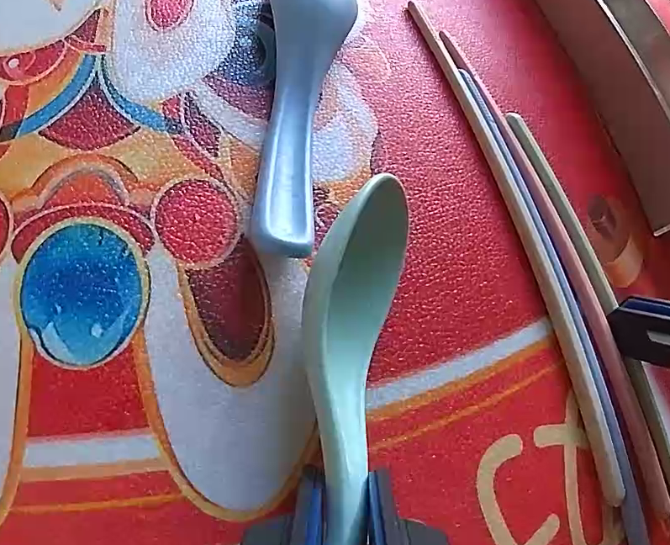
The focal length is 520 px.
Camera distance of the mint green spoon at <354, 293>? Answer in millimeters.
It's about 130 mm away.

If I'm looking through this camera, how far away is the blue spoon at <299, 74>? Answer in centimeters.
I'd estimate 16.5 cm.

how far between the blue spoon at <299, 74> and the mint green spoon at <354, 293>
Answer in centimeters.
Just about 8.1 cm.

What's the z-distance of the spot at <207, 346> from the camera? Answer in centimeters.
I'd say 12.9 cm.

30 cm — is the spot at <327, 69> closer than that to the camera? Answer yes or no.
yes

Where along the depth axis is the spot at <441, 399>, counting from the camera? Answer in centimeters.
It's about 14.7 cm away.

